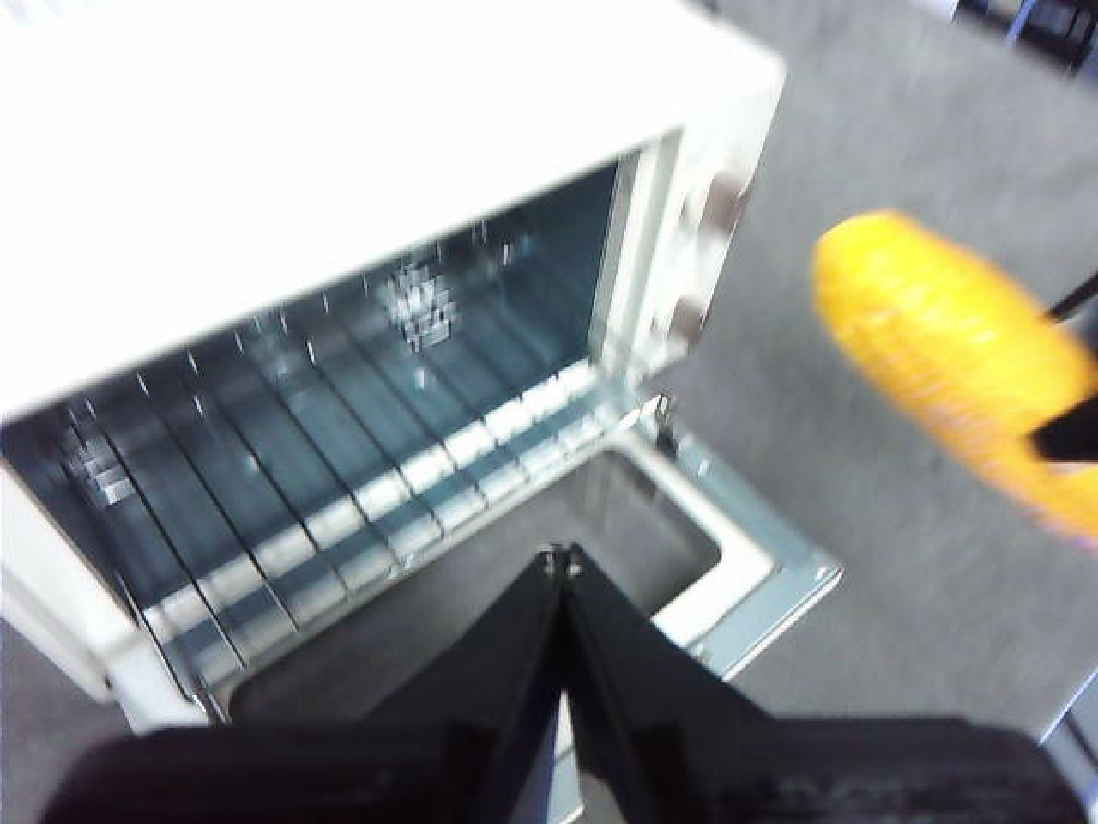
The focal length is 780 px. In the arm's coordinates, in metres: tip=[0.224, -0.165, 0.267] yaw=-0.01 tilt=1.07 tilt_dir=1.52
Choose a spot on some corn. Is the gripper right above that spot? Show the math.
Corn: at (961, 369)
Where the gripper would land: below the picture
Offset right in the picture ≈ 0.115 m
Offset up in the picture ≈ 0.096 m
Picture right, in the arm's axes = (cos(yaw), sin(yaw)) = (cos(-0.01), sin(-0.01)) = (1.000, -0.010)
Picture up, in the arm's axes = (-sin(yaw), cos(yaw)) = (0.010, 1.000)
Move = offset right × picture right + offset up × picture up = 0.115 × (1.000, -0.010) + 0.096 × (0.010, 1.000) = (0.116, 0.095) m
Target = tip + move = (0.224, -0.165) + (0.116, 0.095) = (0.340, -0.070) m
Distance to move = √(0.116² + 0.095²) = 0.150 m
Lined up (within 0.02 m)? 0.150 ≥ 0.02, so no
